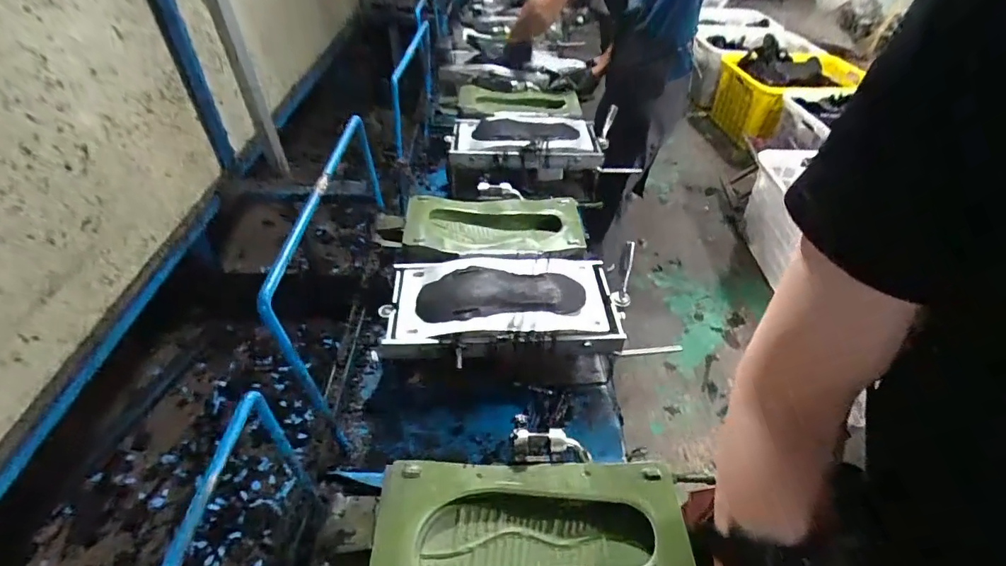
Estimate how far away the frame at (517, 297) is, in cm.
80.8
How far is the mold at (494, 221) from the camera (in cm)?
95.1
